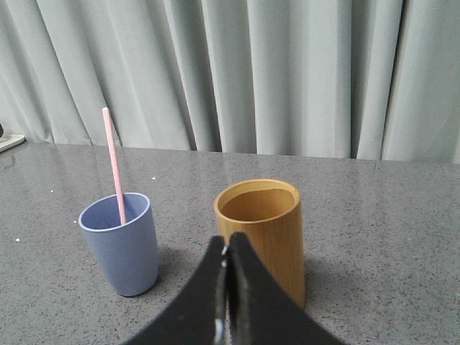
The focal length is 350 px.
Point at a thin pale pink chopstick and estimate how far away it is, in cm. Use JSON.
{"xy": [106, 114], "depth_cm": 42.1}
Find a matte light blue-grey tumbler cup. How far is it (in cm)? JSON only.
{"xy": [125, 249], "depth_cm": 37.8}
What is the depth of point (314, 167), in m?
0.656
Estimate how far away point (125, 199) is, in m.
0.432
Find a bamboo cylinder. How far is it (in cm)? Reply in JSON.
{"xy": [259, 208], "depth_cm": 37.5}
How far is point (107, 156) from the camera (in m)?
0.847
